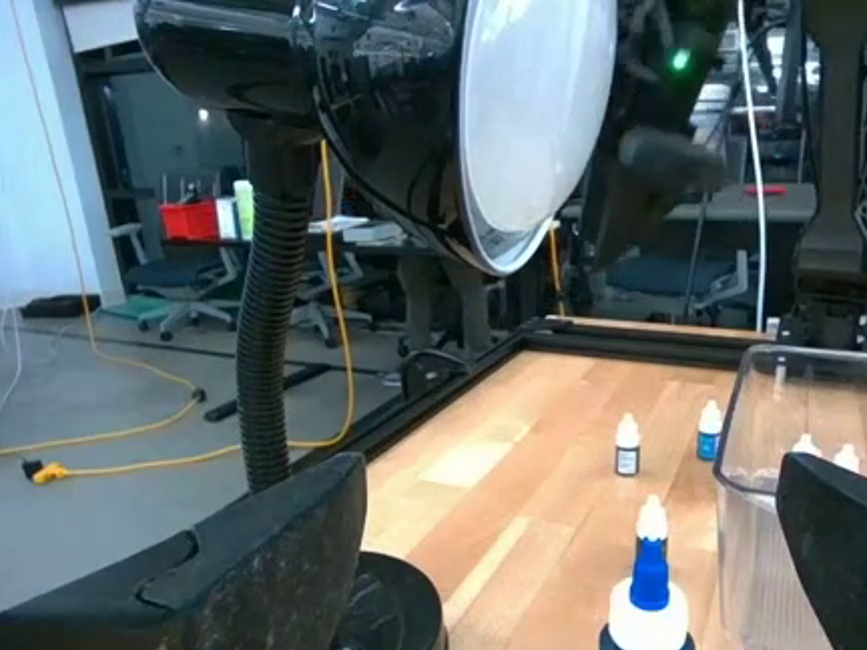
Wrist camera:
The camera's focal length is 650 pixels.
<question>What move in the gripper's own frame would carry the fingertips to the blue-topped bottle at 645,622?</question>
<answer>Right 3.1 cm, then down 9.8 cm, then forward 7.8 cm.</answer>
